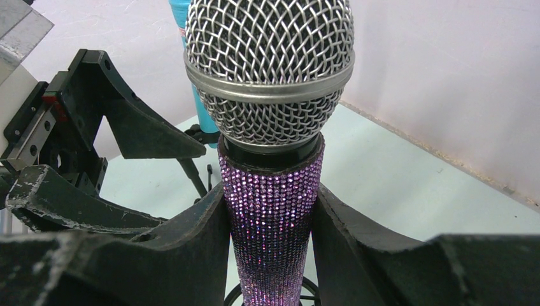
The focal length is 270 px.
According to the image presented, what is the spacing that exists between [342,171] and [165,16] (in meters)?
0.531

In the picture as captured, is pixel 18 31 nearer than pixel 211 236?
No

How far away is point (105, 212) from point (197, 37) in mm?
130

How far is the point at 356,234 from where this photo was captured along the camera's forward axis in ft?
0.253

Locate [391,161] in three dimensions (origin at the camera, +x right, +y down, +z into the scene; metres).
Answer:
(0.234, 0.015, 0.537)

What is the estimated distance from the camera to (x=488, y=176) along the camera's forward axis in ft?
1.609

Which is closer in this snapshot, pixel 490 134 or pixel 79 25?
pixel 490 134

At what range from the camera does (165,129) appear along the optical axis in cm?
23.9

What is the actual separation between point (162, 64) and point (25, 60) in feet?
0.856

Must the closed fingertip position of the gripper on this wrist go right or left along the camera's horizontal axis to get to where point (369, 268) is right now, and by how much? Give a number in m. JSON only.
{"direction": "right", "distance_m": 0.022}

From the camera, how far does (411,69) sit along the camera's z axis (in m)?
0.505

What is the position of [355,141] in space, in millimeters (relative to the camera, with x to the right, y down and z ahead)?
(179, -27, 589)

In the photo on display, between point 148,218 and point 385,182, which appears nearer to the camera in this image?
point 148,218

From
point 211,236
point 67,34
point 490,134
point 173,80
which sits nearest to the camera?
point 211,236

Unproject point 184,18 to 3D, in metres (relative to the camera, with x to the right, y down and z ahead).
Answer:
(-0.088, -0.138, 0.275)

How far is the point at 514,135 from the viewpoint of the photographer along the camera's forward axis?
1.378 ft

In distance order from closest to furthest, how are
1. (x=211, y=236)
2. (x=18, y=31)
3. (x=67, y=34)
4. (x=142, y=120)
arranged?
(x=211, y=236) → (x=18, y=31) → (x=142, y=120) → (x=67, y=34)

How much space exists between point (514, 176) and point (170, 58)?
0.755 meters

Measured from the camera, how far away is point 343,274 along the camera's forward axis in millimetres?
80

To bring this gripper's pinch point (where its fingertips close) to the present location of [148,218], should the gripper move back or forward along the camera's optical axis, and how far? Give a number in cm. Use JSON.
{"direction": "forward", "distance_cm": 2.6}

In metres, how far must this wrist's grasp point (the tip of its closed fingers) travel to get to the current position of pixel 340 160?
0.433

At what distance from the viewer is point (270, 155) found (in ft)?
0.287

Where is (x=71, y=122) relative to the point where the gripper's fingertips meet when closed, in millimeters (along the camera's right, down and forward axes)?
(-130, -38, 27)

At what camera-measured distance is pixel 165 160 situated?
0.642 m

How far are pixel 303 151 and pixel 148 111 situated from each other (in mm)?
185

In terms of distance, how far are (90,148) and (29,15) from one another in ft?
0.318

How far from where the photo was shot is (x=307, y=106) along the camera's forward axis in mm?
72
